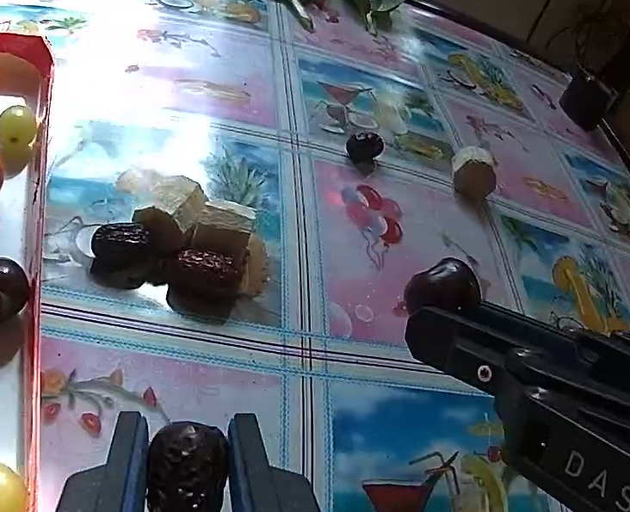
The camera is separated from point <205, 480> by 10.3 cm.
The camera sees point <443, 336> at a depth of 17.9 cm.
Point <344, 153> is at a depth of 34.6 cm.
